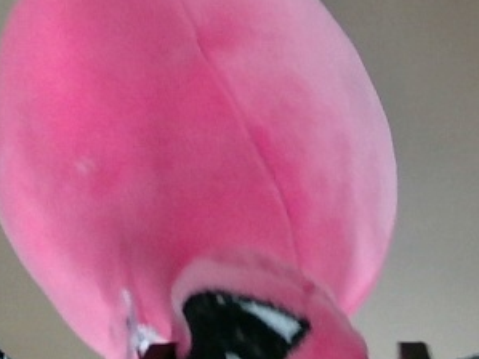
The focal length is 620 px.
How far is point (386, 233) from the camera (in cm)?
20.3
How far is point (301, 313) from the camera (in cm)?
14.4
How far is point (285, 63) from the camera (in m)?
0.19
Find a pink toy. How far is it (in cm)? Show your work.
Pixel: (191, 169)
Opposite edges: (75, 330), (379, 102)
Size in pixels = √((379 − 75)² + (330 − 102)²) = 380 px
Physical size ≈ 11.5 cm
Distance from the camera = focal length × physical size / size in pixels = 620 × 11.5 / 380 = 18.8 cm
